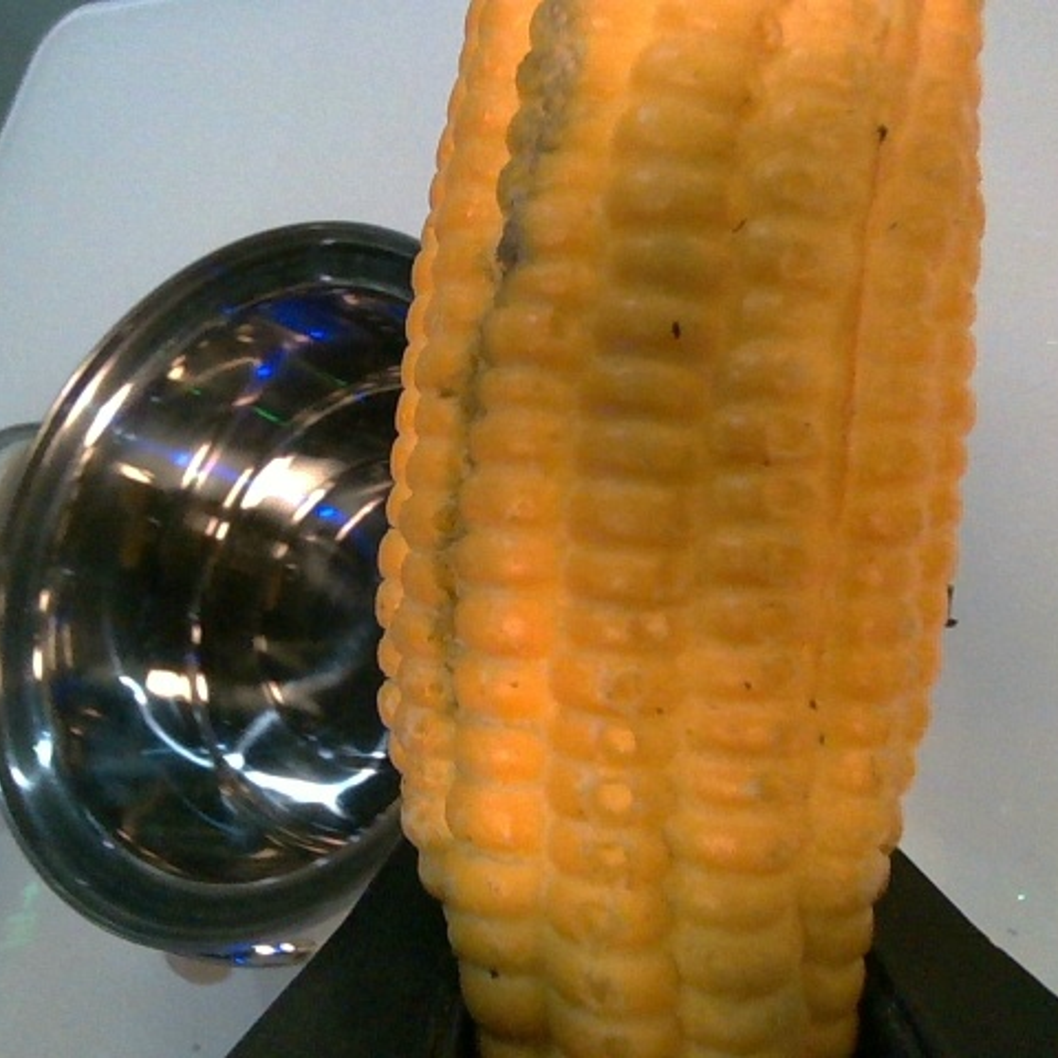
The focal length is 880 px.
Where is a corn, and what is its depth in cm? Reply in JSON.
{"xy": [686, 554], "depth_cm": 6.2}
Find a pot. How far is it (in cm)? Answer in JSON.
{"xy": [91, 508], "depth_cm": 35.8}
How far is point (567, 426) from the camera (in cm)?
6.4
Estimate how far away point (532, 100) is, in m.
0.066
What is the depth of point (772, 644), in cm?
6.2
